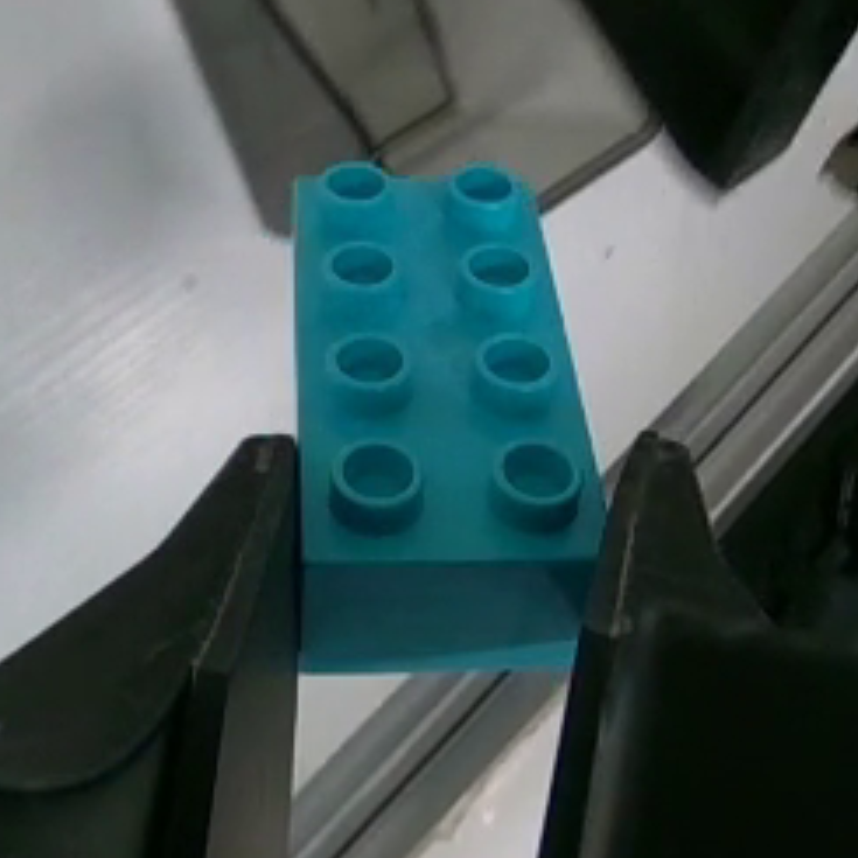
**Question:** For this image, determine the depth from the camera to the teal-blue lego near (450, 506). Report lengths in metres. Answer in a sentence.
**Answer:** It's 0.137 metres away.

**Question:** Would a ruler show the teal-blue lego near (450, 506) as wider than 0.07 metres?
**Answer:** No

